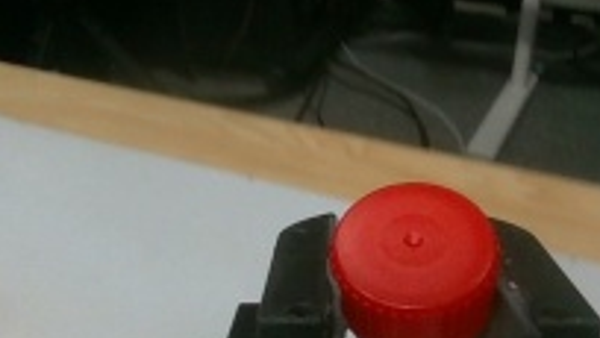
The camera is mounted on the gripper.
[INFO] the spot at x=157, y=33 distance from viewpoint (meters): 1.62
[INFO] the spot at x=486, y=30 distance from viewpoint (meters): 2.01
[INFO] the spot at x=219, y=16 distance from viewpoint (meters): 1.56
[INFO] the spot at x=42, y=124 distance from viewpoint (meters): 0.53
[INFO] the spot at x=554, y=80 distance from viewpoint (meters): 1.72
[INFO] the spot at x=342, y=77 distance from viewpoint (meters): 1.85
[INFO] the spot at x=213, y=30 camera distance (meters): 1.59
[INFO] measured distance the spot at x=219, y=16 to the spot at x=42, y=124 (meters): 1.09
